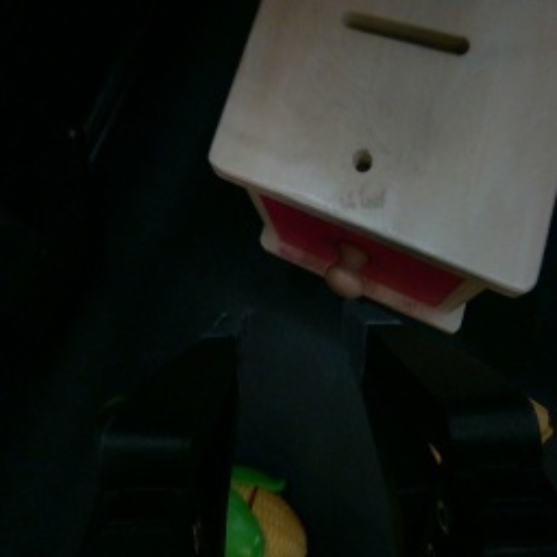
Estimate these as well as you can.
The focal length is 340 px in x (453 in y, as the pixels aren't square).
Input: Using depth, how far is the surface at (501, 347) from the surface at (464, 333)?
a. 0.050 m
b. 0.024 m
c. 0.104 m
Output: b.
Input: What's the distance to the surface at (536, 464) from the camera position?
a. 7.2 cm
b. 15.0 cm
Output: a.
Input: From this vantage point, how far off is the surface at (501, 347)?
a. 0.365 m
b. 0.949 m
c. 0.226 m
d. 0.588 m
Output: c.
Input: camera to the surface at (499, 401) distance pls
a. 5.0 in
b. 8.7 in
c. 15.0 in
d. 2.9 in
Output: d.
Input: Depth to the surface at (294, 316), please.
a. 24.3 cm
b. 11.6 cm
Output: a.
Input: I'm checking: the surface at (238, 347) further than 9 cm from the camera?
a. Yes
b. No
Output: a.
